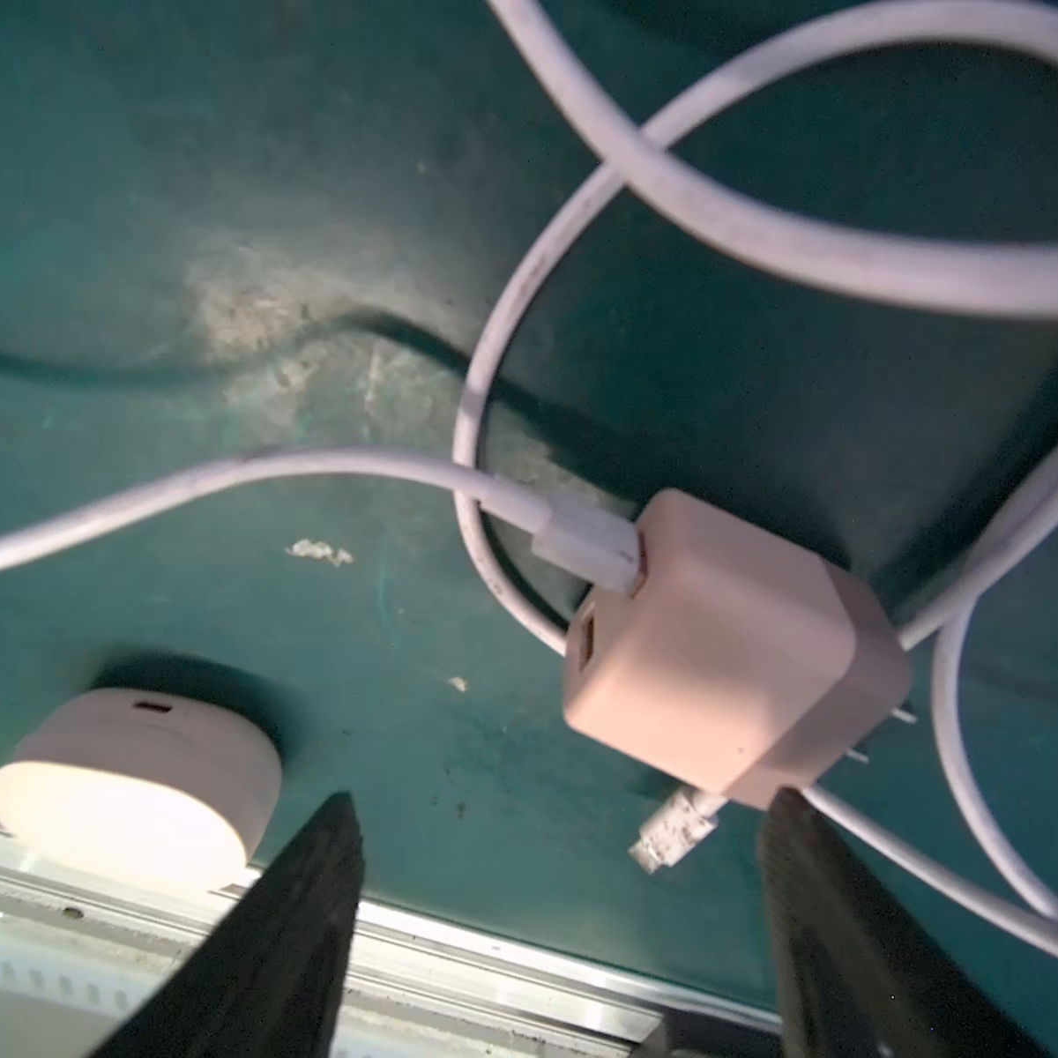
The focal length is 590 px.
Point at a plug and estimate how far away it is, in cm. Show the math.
Position in the image: (740, 666)
Endpoints: (679, 779), (794, 545)
Span in the image = sqrt((794 - 679)^2 + (779 - 545)^2) = 261 px
True span: about 4.2 cm
Depth = focal length * true span / span in the image = 590 * 4.2 / 261 = 9.5 cm
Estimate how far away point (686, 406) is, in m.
0.10
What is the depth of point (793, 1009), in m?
0.09
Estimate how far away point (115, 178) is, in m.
0.09
